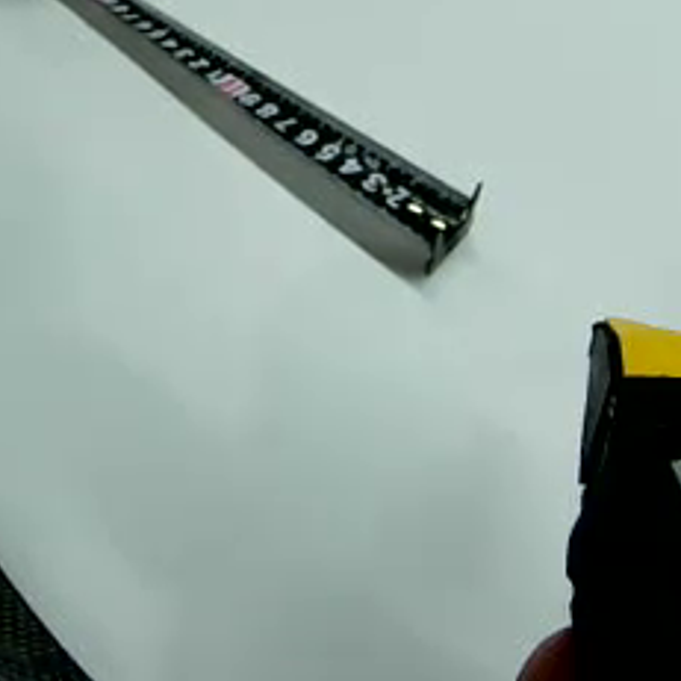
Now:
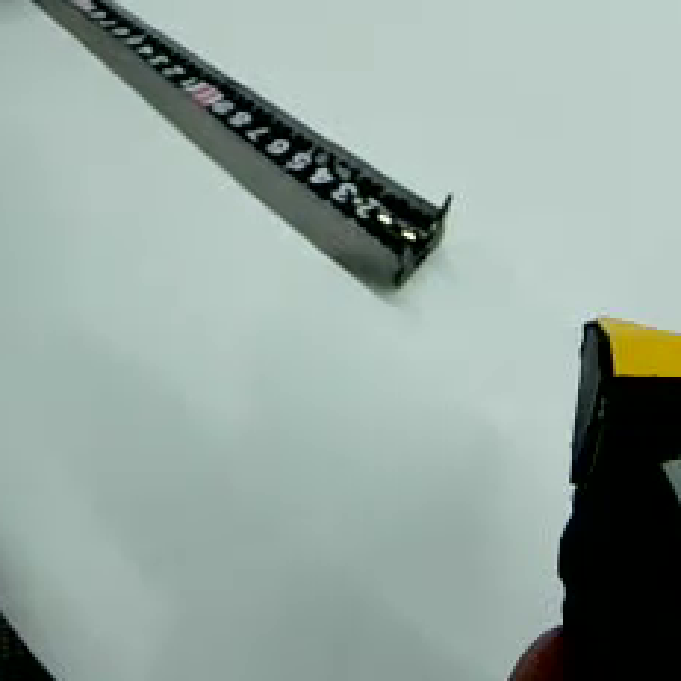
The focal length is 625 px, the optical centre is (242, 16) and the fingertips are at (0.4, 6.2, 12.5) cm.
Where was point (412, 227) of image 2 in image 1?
[442, 216]
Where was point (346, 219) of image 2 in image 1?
[377, 209]
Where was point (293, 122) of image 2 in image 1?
[321, 113]
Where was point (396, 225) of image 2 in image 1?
[427, 214]
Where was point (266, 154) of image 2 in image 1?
[295, 145]
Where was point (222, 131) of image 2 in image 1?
[250, 122]
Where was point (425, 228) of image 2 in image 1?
[456, 217]
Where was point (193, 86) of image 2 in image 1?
[219, 79]
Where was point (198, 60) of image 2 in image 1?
[224, 53]
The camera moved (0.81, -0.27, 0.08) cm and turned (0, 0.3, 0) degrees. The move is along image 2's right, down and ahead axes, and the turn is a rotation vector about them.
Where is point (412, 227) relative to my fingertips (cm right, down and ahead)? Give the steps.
Same point in image 1: (442, 216)
Lens distortion: too large to triangulate
Depth ≈ 17.4 cm
Right of the camera ≈ 5.1 cm
Down from the camera ≈ 6.3 cm
Offset = (right, down, depth) − fingertips = (5.1, 6.3, 17.4) − (0.4, 6.2, 12.5) = (4.7, 0.1, 4.9) cm
Between the fingers? no
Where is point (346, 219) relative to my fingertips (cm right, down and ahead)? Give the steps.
Same point in image 1: (377, 209)
Lens distortion: small
With the camera's turn undone = (377, 209) rotated by (0, -0.3, 0) degrees = (374, 209)
Shift in x = 374 − 346 = 28 px
Pixels from centre = 374 − 242 = 132 px
Depth = (focal length × move right − pixels from centre × move ahead) ÷ shift = (625 × 0.81 − 132 × 0.08) ÷ 28 = (506.25 − 10.56) ÷ 28 = 495.69 ÷ 28 = 17.7 cm
Right of the camera ≈ 3.1 cm
Down from the camera ≈ 6.0 cm
Offset = (right, down, depth) − fingertips = (3.1, 6.0, 17.7) − (0.4, 6.2, 12.5) = (2.7, -0.2, 5.2) cm
Between the fingers? no
